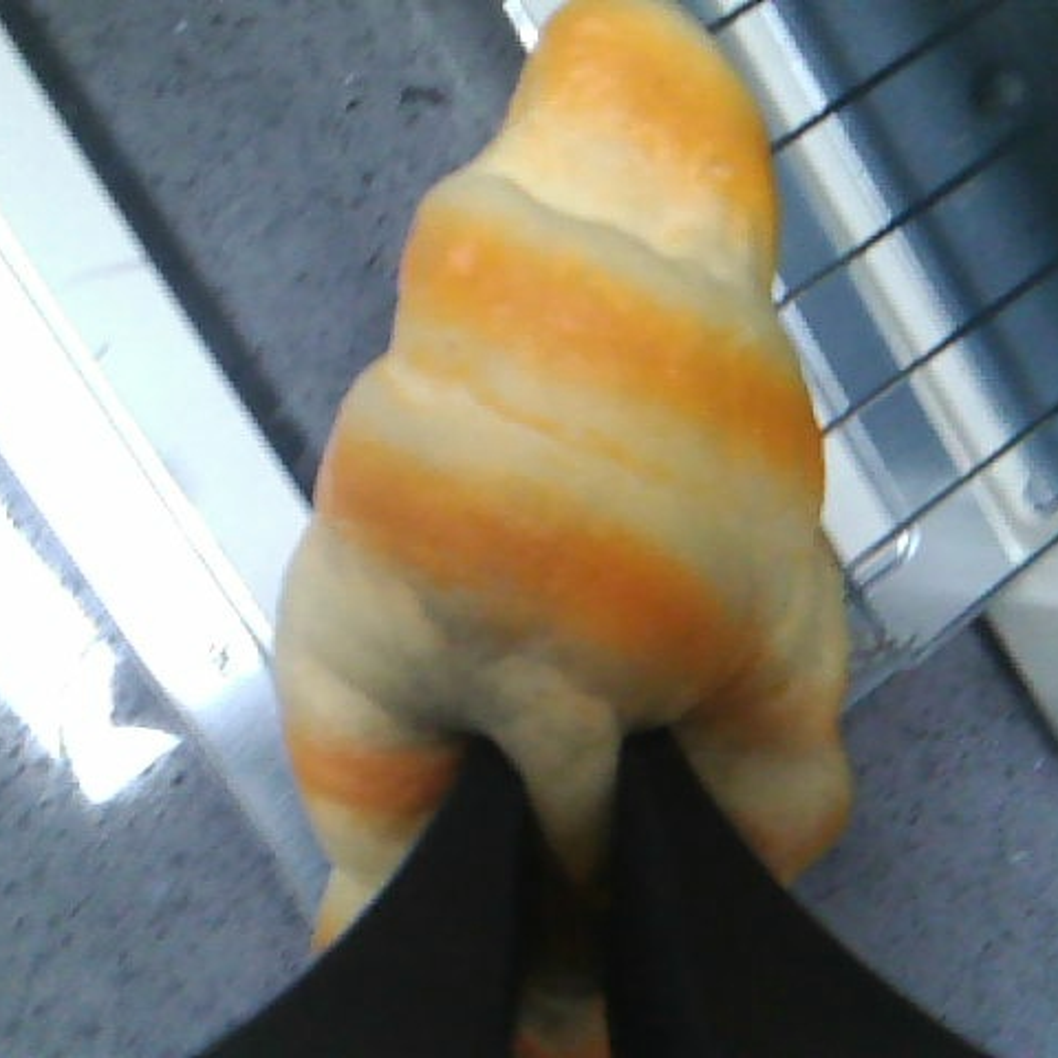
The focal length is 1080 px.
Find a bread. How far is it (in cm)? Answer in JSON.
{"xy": [563, 552], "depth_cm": 10.5}
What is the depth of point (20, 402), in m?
0.21
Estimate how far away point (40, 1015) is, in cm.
22.7
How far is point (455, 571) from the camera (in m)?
0.11
